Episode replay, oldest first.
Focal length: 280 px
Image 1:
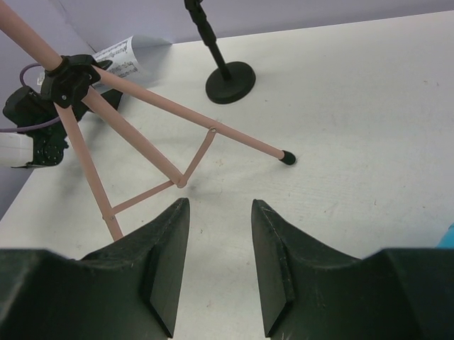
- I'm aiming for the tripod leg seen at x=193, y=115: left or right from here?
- Left, judging by the image.
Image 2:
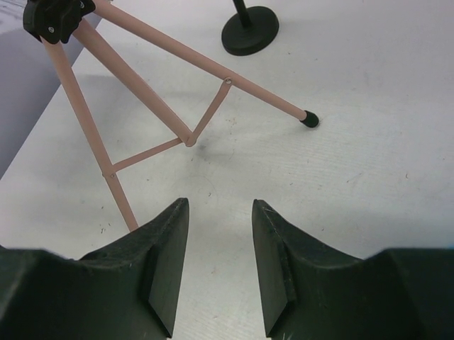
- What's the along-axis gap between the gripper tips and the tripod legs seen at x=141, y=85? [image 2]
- Around 19.7 cm forward.
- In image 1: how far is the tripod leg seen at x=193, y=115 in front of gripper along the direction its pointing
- About 18.7 cm, forward only.
